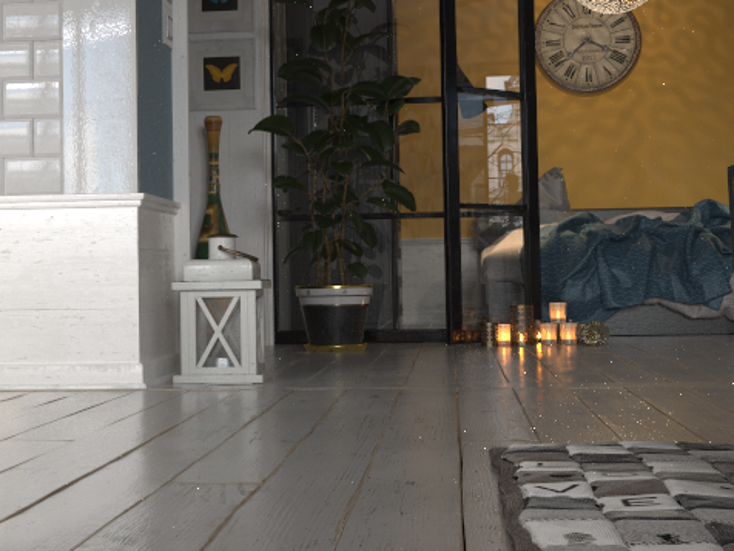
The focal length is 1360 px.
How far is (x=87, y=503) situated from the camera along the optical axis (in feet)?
6.63

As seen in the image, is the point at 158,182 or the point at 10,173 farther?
the point at 158,182

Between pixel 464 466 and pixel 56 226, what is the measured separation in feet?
7.11

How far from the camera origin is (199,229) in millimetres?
6785

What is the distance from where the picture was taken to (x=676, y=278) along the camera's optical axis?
717 cm

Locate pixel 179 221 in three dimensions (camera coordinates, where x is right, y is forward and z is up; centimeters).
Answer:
(-65, 469, 19)

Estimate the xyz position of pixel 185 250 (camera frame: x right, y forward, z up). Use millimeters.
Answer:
(-627, 4691, 86)

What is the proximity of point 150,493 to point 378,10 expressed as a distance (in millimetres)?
5076

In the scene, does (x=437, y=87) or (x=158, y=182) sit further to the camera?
(x=437, y=87)

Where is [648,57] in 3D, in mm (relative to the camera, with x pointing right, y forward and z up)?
(1923, 9433, 1493)

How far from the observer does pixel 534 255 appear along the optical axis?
680 centimetres

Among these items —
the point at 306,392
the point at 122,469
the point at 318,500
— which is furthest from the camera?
the point at 306,392

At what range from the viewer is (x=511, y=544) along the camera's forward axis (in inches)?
64.5

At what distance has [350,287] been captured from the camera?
6097 millimetres

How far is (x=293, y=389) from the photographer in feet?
13.2

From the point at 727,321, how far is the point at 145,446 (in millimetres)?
5113

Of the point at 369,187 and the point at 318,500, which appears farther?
the point at 369,187

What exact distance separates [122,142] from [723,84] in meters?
6.23

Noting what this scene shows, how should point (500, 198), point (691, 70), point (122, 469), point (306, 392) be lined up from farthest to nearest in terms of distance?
point (691, 70)
point (500, 198)
point (306, 392)
point (122, 469)

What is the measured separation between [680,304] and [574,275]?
0.56m

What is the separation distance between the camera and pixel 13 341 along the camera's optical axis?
4.16 meters

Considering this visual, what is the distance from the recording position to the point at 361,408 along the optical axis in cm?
345

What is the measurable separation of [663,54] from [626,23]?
1.08 feet
